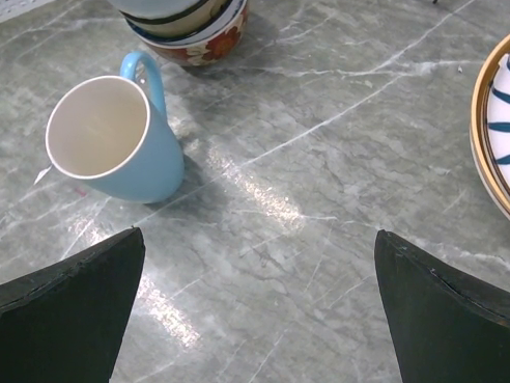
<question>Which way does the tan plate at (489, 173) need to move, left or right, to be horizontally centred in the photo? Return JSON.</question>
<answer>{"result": "left"}</answer>
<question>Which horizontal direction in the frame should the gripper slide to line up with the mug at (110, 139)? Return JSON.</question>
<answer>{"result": "left"}</answer>
